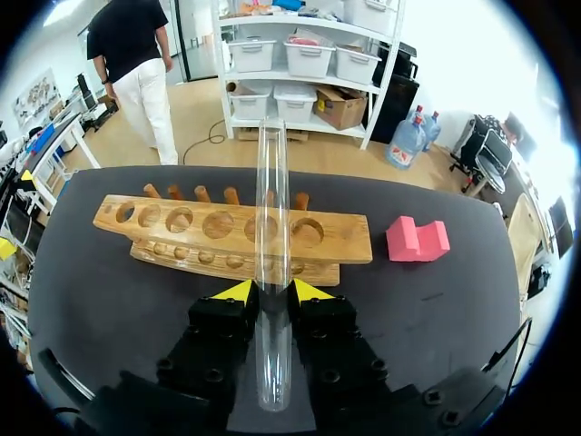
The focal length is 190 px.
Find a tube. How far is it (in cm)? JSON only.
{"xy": [273, 335], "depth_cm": 8.9}
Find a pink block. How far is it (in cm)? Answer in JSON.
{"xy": [410, 242], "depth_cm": 17.1}
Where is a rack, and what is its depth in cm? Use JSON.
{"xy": [273, 76], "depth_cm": 103.6}
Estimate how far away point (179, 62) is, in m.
2.175
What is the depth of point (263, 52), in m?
0.893
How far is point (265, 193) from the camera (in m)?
0.107
